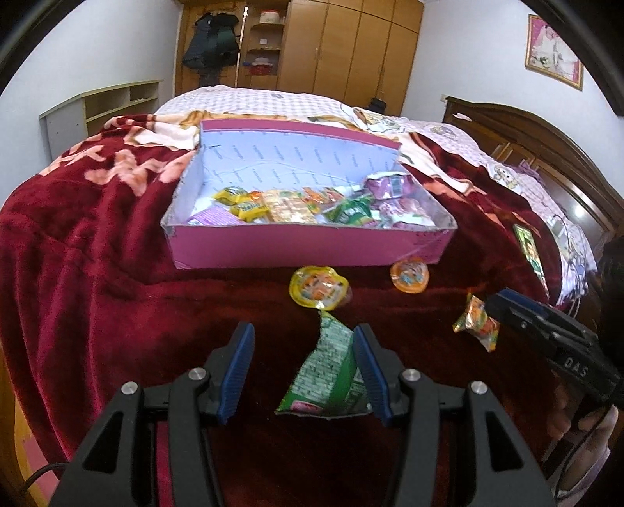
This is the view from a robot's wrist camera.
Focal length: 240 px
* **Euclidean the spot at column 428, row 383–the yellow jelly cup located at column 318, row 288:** 10.9cm
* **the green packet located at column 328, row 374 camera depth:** 11.9cm
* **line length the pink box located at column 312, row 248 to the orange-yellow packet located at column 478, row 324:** 17.0cm
